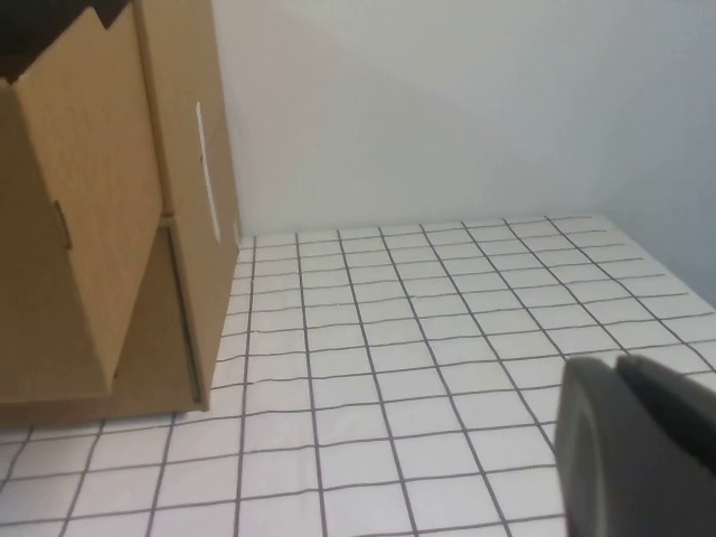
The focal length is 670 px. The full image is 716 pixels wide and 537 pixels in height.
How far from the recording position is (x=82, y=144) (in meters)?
0.260

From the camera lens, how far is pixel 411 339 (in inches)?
21.30

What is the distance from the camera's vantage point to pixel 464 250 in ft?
2.314

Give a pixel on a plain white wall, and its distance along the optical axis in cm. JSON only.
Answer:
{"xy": [448, 101], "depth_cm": 72.3}

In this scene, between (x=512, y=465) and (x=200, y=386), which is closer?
(x=512, y=465)

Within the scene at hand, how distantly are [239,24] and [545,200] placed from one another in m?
0.385

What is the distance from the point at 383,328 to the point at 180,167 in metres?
0.217

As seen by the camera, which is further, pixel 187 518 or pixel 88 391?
pixel 187 518

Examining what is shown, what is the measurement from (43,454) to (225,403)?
0.119 meters

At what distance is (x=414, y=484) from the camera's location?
0.390 meters

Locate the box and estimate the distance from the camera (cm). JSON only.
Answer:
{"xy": [102, 201], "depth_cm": 28.2}

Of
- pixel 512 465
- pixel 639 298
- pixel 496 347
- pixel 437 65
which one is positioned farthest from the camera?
pixel 437 65

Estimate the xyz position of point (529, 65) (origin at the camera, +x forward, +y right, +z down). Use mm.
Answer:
(706, 187, -219)

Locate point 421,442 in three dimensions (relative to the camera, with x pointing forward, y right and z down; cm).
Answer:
(42.3, 4.5, 10.4)

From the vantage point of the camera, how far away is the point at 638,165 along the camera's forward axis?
2.486ft

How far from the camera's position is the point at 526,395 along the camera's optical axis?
1.513 feet

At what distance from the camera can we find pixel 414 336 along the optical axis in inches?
21.51

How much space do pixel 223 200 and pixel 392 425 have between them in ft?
0.972

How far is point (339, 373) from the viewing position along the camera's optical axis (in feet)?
1.649
